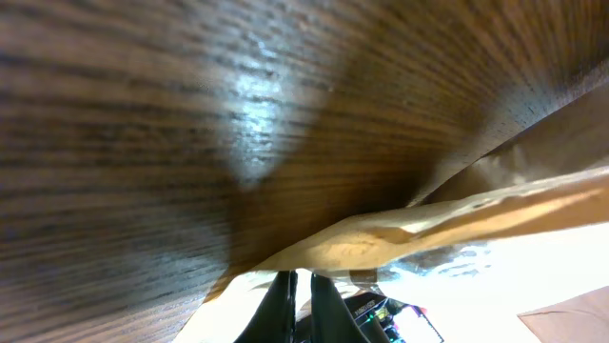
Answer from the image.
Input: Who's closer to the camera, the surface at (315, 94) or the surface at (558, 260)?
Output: surface at (315, 94)
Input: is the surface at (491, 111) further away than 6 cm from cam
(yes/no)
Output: yes
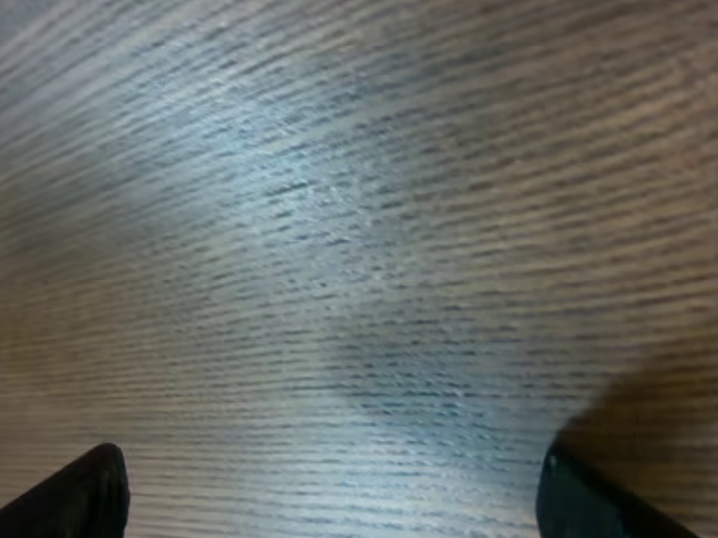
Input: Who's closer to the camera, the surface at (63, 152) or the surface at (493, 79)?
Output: surface at (493, 79)
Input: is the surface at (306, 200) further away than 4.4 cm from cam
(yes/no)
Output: yes
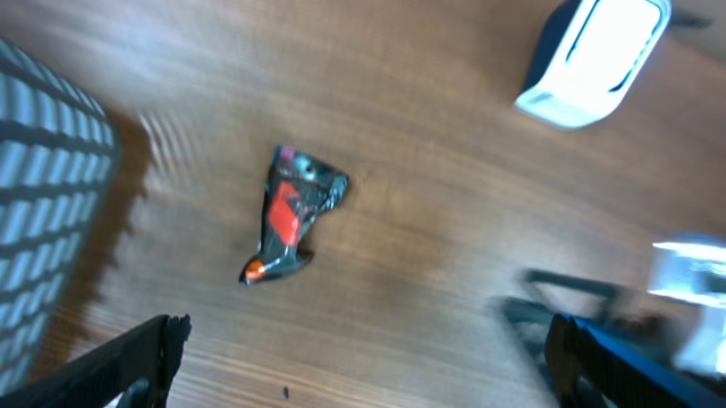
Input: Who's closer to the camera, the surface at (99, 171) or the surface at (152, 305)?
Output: surface at (99, 171)
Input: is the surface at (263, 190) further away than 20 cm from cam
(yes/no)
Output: yes
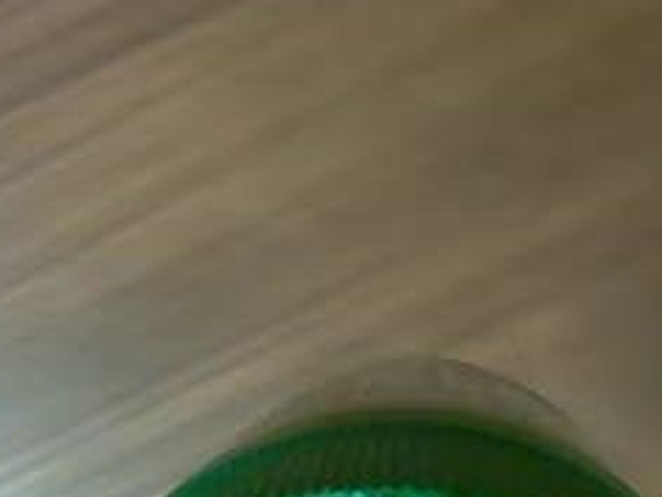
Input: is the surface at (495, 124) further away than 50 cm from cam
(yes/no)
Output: no
